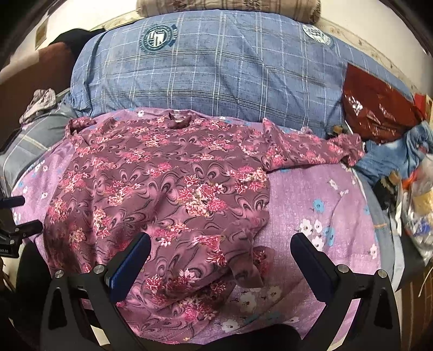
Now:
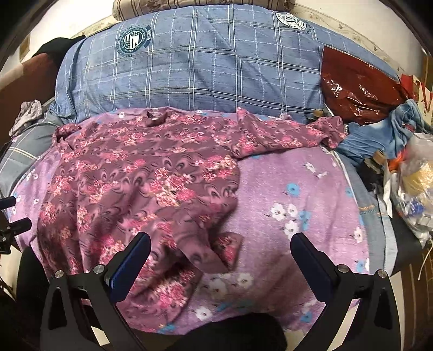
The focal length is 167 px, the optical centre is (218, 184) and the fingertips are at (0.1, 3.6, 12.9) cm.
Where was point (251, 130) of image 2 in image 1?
[278, 143]
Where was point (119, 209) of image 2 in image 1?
[144, 216]
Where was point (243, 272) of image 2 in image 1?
[273, 285]
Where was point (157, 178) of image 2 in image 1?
[187, 186]
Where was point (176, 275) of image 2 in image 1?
[206, 288]
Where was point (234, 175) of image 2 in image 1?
[265, 189]
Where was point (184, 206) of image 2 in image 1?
[217, 218]
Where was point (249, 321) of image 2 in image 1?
[271, 332]
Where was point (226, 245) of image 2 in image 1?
[261, 260]
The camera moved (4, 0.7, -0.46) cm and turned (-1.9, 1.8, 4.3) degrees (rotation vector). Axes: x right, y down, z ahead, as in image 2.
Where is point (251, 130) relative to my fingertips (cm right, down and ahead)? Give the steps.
In image 1: (278, 143)
Lens distortion: too large to triangulate
Depth by eye: about 33.8 cm
Right of the camera: about 6.8 cm
Down from the camera: about -11.4 cm
Offset = (right, down, depth) - fingertips = (6.8, -11.4, 33.8) - (0.1, 3.6, 12.9) = (6.7, -15.0, 20.9) cm
Between the fingers? no
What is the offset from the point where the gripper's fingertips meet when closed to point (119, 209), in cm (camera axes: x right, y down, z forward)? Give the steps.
In image 1: (144, 216)
Lens distortion: too large to triangulate
Depth by eye: about 20.7 cm
Right of the camera: about -14.3 cm
Down from the camera: about 3.7 cm
Offset = (right, down, depth) - fingertips = (-14.3, 3.7, 20.7) - (0.1, 3.6, 12.9) = (-14.4, 0.1, 7.8) cm
Between the fingers? no
